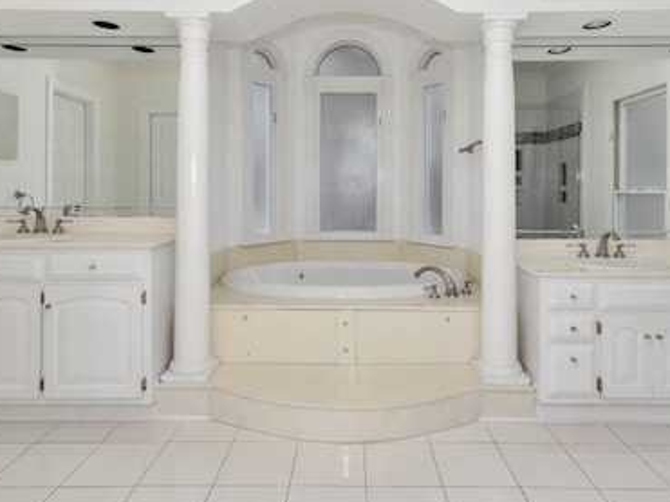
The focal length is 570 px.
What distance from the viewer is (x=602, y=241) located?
3.18 m

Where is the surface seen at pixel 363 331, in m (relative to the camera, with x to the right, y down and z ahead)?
(0.16, 0.43, 3.15)

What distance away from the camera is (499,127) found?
2803mm

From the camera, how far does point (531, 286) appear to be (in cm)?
289

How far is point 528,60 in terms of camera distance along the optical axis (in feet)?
10.8

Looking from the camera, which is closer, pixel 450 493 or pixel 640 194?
pixel 450 493

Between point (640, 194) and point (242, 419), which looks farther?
point (640, 194)

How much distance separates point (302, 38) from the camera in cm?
432

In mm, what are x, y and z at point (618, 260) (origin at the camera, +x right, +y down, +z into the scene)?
(1541, 49, 3067)

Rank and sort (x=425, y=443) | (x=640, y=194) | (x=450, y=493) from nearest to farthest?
(x=450, y=493), (x=425, y=443), (x=640, y=194)

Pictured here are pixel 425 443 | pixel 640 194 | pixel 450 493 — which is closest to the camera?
pixel 450 493

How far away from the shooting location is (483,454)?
255 centimetres

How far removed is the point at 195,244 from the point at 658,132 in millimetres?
2713

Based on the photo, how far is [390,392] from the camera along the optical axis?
2793 mm

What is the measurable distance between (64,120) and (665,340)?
352 centimetres

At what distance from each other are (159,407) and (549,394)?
192 centimetres

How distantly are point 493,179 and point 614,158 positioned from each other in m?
0.99

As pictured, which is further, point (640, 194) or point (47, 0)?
point (640, 194)

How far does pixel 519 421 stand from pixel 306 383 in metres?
1.07

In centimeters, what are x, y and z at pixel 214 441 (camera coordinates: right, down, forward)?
(-55, 86, 269)

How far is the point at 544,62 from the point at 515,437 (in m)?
2.12

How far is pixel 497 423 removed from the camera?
113 inches

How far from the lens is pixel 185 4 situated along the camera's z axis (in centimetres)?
269
